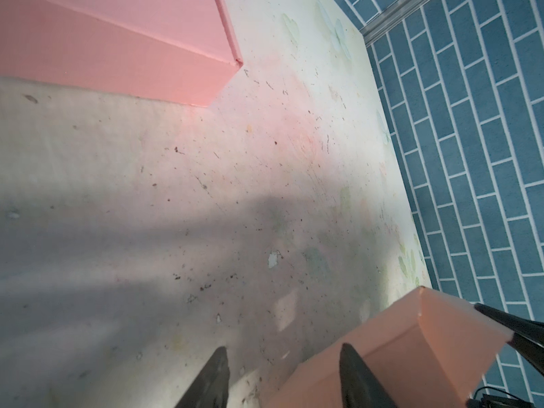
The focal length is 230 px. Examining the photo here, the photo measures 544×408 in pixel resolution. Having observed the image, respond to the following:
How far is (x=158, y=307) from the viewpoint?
118 millimetres

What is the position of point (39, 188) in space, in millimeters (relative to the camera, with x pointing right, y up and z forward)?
(-97, 6, 101)

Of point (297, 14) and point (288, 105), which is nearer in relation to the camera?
point (288, 105)

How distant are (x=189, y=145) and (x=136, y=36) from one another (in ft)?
0.20

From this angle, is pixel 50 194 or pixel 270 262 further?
pixel 270 262

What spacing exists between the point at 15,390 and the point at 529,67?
814mm

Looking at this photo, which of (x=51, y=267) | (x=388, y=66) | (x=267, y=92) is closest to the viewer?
(x=51, y=267)

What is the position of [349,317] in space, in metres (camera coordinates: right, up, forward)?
(0.088, -0.120, 0.245)

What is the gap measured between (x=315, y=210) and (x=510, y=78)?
23.40 inches

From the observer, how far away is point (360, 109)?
46.3cm

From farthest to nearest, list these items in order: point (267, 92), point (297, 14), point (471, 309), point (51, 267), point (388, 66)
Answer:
point (388, 66) > point (297, 14) > point (267, 92) > point (471, 309) > point (51, 267)

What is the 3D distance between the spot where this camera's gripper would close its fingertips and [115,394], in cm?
7.4

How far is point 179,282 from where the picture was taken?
129 mm

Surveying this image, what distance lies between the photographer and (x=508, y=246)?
512 millimetres

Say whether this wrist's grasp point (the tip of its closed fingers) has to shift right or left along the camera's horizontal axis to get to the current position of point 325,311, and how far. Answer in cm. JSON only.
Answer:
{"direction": "right", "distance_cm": 5.0}

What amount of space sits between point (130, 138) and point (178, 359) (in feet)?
0.38

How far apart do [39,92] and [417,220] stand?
2.449 feet

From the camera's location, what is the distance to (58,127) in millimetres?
112

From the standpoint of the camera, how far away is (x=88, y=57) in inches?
4.25

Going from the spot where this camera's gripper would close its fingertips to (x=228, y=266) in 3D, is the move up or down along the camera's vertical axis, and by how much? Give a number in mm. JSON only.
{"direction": "up", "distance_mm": 18}

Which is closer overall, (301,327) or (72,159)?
(72,159)

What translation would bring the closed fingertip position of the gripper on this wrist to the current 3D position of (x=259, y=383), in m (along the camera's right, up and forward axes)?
(-0.012, -0.054, 0.056)

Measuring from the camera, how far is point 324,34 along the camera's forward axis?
0.41m

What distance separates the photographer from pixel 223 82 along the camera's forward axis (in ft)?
0.51

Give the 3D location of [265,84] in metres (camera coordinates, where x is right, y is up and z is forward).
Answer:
(-0.006, 0.110, 0.240)

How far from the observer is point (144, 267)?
0.390ft

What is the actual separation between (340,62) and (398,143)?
33.4 centimetres
